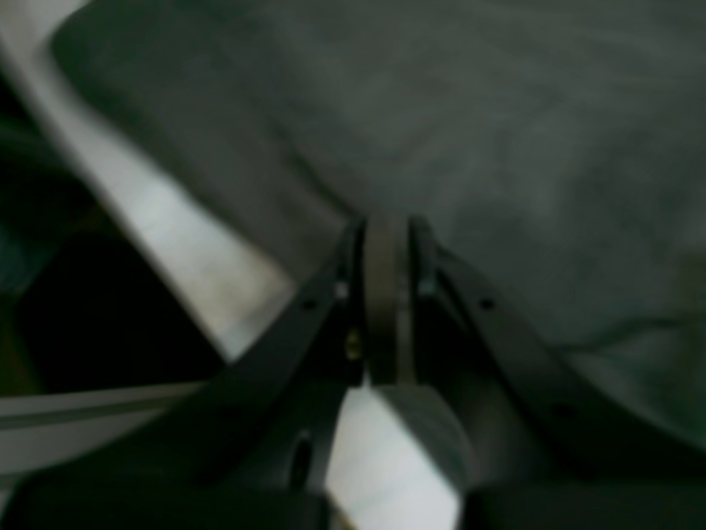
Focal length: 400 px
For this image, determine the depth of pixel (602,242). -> 17.7 cm
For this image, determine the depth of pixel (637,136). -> 18.0 cm
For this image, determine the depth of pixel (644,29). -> 18.9 cm
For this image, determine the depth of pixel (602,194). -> 18.1 cm
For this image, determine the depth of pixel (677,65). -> 17.9 cm
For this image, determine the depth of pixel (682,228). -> 16.5 cm
